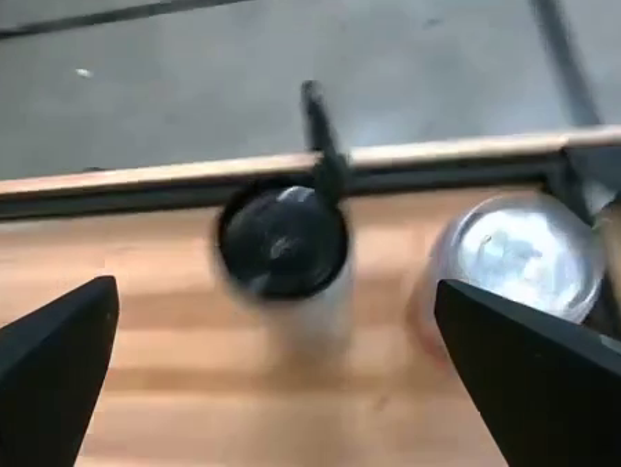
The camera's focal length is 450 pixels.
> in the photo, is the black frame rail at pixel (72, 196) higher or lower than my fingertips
higher
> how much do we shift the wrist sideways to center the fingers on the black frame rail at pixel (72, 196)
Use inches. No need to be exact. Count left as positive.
+6
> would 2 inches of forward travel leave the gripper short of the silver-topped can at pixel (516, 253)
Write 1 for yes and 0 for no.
1
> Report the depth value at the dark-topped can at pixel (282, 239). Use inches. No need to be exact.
7
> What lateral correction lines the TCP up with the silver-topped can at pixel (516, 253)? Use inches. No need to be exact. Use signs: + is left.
-4
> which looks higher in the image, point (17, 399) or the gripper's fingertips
the gripper's fingertips
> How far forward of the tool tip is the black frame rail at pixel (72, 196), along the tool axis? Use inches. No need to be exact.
11
